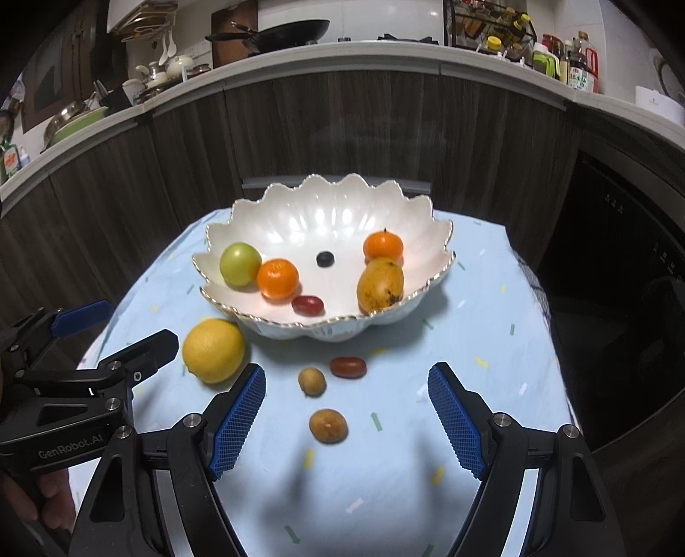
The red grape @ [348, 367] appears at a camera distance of 216 millimeters.
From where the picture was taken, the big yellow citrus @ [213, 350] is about 193 millimeters away.
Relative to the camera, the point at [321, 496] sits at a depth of 147 millimeters.
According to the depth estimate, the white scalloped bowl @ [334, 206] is 374 millimeters from the camera.
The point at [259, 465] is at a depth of 163 millimeters.
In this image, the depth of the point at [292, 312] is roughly 266 millimeters.
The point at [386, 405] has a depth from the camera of 200 millimeters.
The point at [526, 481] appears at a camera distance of 131 millimeters.
